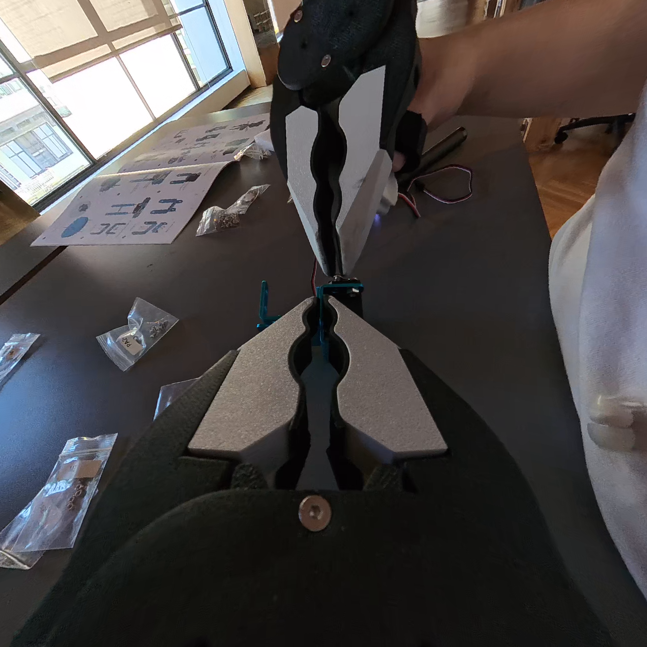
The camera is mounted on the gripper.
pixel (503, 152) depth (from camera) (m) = 0.30
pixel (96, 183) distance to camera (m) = 0.48
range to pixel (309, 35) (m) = 0.15
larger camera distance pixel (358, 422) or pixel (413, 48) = pixel (413, 48)
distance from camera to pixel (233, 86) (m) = 4.62
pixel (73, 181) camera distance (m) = 2.96
